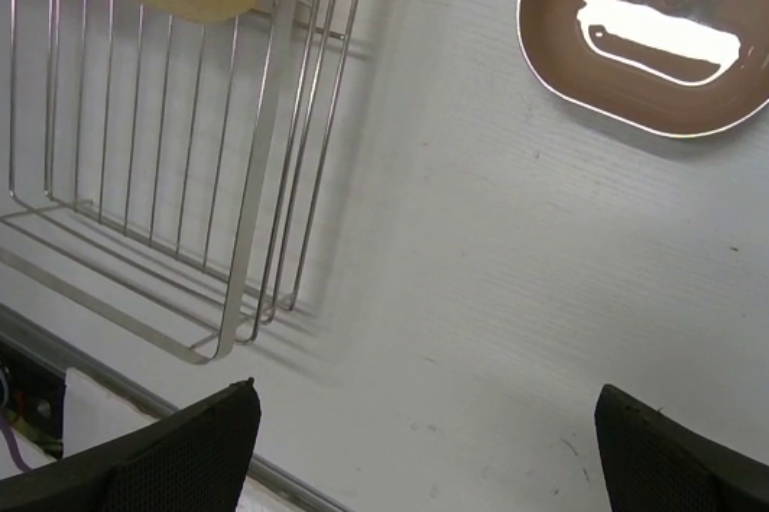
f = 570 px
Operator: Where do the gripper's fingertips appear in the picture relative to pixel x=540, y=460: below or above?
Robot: Above.
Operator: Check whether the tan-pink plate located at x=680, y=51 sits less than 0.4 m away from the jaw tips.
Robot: Yes.
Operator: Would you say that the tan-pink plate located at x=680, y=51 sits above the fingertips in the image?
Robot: Yes.
